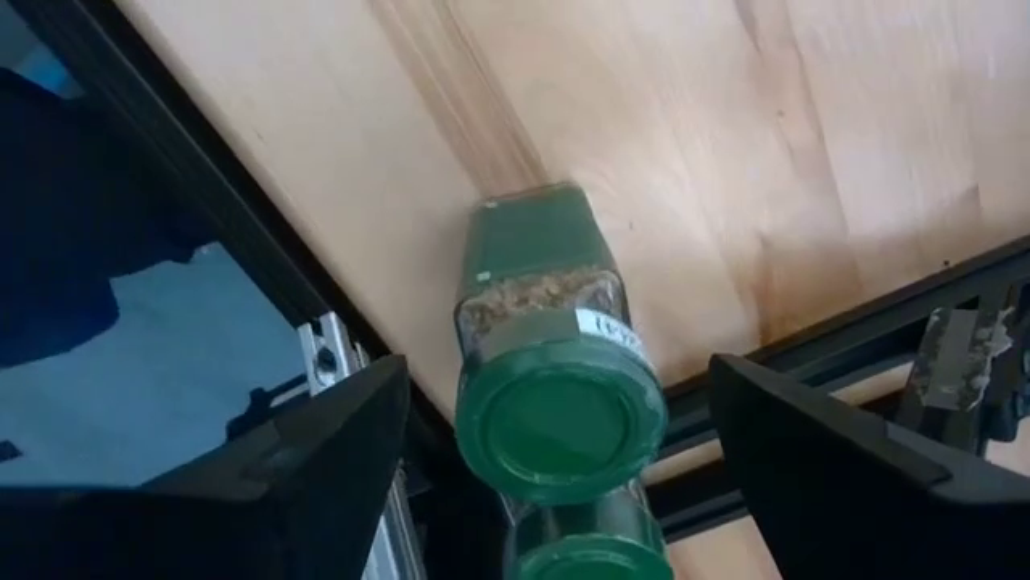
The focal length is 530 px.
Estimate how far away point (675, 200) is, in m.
0.200
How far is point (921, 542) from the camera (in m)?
0.060
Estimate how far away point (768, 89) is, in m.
0.181
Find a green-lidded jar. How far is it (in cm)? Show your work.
Location: (559, 421)
Opposite edges: (462, 369), (629, 328)
Size in pixels = √((629 − 462)² + (369 − 328)²) = 172 px
Real size ≈ 3.8 cm
Distance from the camera = focal length × real size / size in pixels = 530 × 3.8 / 172 = 11.7 cm
